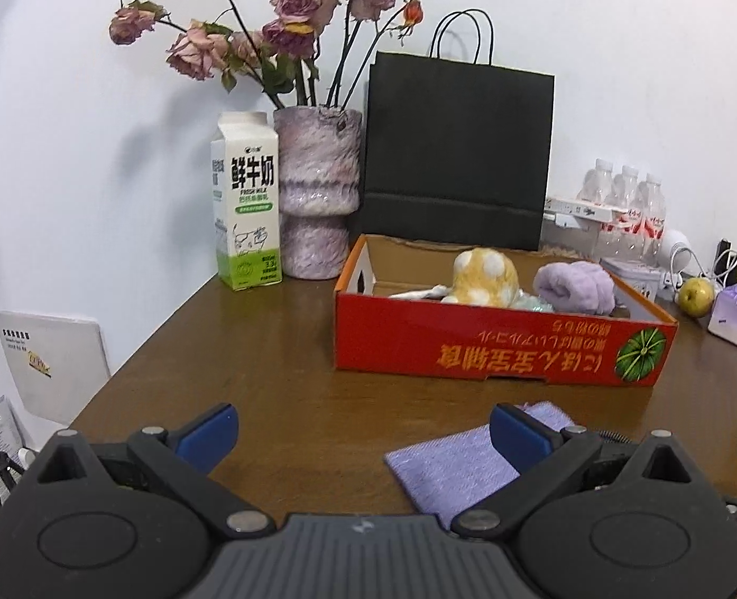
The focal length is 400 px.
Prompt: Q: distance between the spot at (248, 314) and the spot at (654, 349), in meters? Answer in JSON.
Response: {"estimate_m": 0.431}

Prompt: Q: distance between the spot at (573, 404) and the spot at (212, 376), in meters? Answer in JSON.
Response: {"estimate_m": 0.309}

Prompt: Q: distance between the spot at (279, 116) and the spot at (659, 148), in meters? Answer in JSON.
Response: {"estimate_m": 0.684}

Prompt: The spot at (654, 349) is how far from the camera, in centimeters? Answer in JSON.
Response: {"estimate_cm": 30.0}

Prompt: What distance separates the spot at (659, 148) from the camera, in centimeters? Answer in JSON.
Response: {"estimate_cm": 56.6}

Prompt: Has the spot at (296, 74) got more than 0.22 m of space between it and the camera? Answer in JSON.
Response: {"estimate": true}

